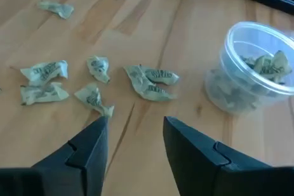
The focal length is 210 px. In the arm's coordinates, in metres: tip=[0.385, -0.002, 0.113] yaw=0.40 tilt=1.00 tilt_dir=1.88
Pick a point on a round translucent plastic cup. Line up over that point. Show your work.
Round translucent plastic cup: at (265, 64)
Spot straight below the gripper: (113, 182)
Offset right in the image ≈ 0.155 m
Offset up in the image ≈ 0.107 m
Image right, in the arm's axes = (cos(yaw), sin(yaw)) = (cos(0.40), sin(0.40)) = (0.921, 0.389)
Image up, in the arm's axes = (-sin(yaw), cos(yaw)) = (-0.389, 0.921)
Move = offset right · image right + offset up · image up = 0.155 · (0.921, 0.389) + 0.107 · (-0.389, 0.921) = (0.101, 0.159) m
Target = tip + move = (0.385, -0.002) + (0.101, 0.159) = (0.486, 0.157) m
Length of the move = √(0.101² + 0.159²) = 0.188 m
Lined up already (within 0.02 m)? 0.188 ≥ 0.02, so no
